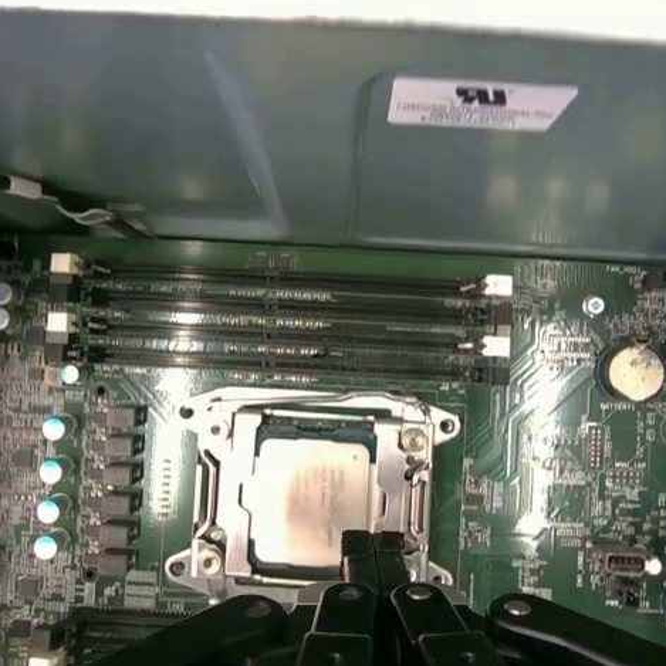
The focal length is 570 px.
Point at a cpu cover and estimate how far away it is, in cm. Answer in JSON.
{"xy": [418, 469], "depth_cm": 19.7}
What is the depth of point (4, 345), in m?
0.204
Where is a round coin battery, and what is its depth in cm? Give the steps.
Location: (631, 371)
Endpoints: (598, 362), (664, 378)
Size in the image = √((664 - 598)² + (378 - 362)²) = 68 px
Real size ≈ 2.3 cm
Distance from the camera = focal length · real size / size in the image = 570 · 2.3 / 68 = 19.3 cm
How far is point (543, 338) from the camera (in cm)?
20.5
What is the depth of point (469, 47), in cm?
8.0
